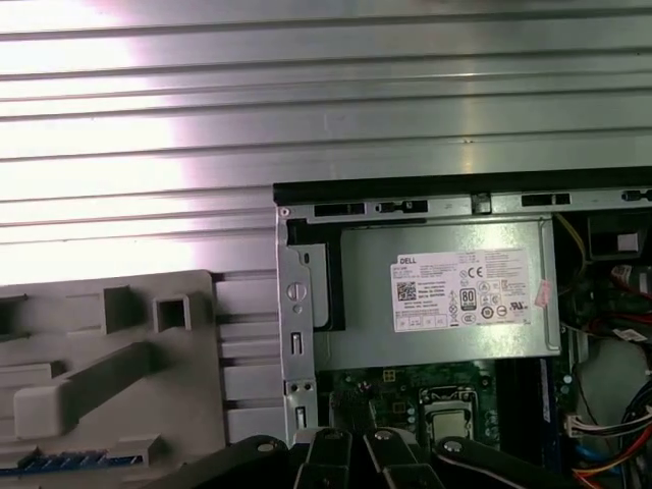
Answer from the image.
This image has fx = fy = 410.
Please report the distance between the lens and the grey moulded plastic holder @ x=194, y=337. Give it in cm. 36.8cm.
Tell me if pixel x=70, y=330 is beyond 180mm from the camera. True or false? True.
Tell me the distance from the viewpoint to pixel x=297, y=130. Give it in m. 0.380m.
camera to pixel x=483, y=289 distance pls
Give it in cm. 22.3cm.
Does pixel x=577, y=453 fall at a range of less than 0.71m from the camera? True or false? True.
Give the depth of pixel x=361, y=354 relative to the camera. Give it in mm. 221mm.
